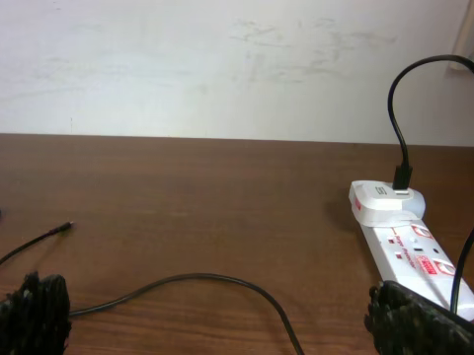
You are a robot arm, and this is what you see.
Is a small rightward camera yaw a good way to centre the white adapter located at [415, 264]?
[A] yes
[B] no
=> [A] yes
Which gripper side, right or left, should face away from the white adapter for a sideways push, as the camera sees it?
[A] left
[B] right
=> [A] left
